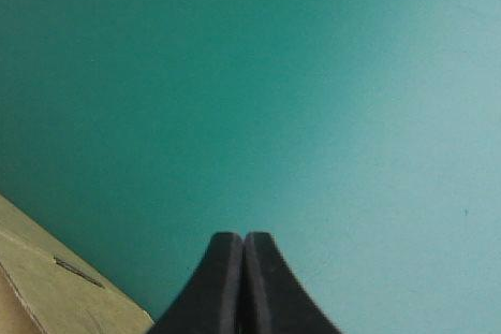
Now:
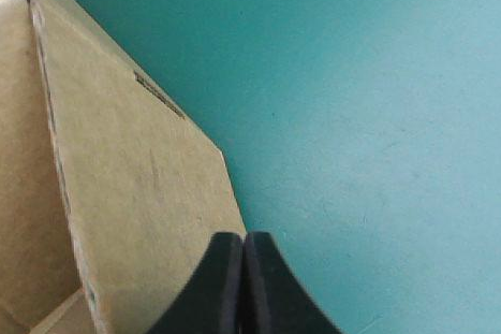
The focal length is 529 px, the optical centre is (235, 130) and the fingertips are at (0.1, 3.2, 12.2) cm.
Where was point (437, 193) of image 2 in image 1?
[346, 322]
